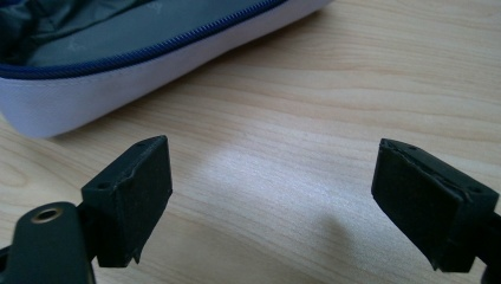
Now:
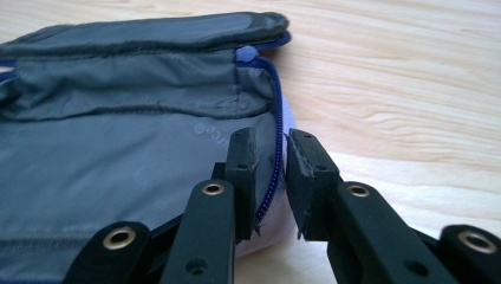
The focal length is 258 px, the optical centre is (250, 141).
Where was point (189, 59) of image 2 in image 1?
out of view
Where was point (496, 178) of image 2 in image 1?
[400, 79]
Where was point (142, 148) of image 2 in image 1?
hidden
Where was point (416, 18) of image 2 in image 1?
out of view
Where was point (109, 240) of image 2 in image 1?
on the gripper
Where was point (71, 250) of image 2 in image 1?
out of view
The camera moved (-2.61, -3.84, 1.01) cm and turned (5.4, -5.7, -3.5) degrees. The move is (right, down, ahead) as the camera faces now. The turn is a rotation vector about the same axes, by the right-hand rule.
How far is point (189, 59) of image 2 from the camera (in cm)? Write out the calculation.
In image 1: out of view, so can't triangulate
Depth ~ 18.7 cm
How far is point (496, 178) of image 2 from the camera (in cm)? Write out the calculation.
In image 1: (400, 79)
Lens distortion: small
Corrected for the turn = (400, 79) rotated by (-5.4, 5.7, 3.5) degrees = (437, 111)
Shift in y = 111 - 178 = -67 px
Pixels from centre = 111 - 141 = -30 px
Depth = (focal length * move down - pixels from centre * move ahead) / shift = (258 * (-3.84) - (-30) * 1.01) / (-67) = (-990.72 - (-30.3)) / (-67) = -960.42 / (-67) = 14.3 cm
